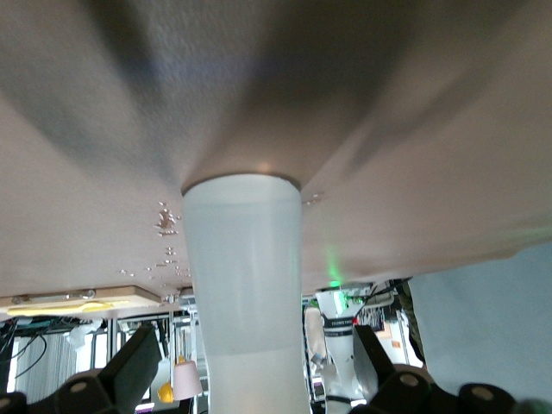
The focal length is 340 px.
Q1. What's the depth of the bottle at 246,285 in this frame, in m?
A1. roughly 0.173 metres

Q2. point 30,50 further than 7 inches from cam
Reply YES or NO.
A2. NO

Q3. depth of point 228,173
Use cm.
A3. roughly 17.1 centimetres

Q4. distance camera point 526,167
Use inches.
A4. roughly 8.5 inches

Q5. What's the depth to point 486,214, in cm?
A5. roughly 33.9 centimetres

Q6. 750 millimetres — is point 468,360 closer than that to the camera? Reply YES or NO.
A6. NO

